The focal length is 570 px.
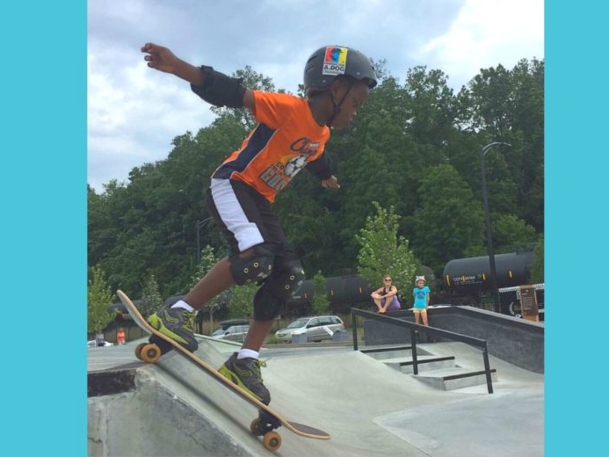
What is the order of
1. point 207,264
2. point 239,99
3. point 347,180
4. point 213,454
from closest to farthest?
point 213,454
point 239,99
point 207,264
point 347,180

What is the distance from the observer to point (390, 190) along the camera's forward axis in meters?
42.2

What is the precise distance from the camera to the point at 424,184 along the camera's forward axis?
4299 cm

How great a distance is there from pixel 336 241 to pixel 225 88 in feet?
138

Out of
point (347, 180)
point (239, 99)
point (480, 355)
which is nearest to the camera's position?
point (239, 99)

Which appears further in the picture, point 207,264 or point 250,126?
point 250,126

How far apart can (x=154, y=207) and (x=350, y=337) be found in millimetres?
31300

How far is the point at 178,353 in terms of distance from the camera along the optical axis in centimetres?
324

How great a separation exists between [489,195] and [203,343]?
42678mm

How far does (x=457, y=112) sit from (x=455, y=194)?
14.5 metres

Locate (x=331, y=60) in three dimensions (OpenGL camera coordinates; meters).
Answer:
(0.17, 1.02, -3.44)

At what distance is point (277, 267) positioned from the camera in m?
3.46

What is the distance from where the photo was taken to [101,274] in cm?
3682

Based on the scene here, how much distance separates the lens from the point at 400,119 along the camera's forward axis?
5091 centimetres

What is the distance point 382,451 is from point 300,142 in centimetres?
217

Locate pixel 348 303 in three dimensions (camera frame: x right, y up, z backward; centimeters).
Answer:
(261, -446, -3364)

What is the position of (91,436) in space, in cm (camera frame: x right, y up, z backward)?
(-99, -97, -266)

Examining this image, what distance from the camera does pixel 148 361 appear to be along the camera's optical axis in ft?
10.1

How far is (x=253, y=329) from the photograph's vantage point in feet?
11.6

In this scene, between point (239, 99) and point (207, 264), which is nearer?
point (239, 99)

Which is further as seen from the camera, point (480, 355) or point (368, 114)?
point (368, 114)

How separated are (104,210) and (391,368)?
157ft

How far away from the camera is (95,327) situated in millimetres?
32109
